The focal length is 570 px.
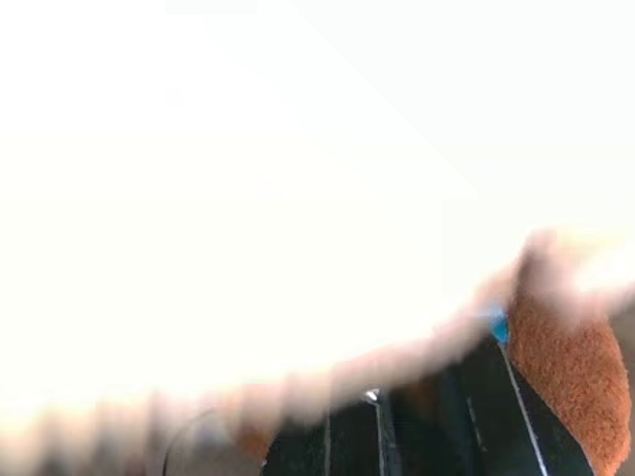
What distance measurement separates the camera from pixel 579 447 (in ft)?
0.21

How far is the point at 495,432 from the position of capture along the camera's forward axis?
64mm

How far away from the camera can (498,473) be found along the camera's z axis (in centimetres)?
5.9

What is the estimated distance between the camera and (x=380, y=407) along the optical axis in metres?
0.07

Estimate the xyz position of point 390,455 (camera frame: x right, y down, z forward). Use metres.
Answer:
(0.008, 0.025, 0.064)

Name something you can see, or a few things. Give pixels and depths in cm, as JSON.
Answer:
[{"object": "brown plush toy", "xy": [573, 371], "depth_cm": 8.4}]

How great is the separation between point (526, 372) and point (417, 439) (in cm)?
2.4

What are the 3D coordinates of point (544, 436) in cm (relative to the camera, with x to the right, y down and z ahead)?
(2.7, 2.3, 6.4)

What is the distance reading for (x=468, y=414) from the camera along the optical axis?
0.215 feet

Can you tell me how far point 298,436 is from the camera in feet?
0.22

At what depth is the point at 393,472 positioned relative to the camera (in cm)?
6.2

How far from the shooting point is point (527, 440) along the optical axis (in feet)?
0.21
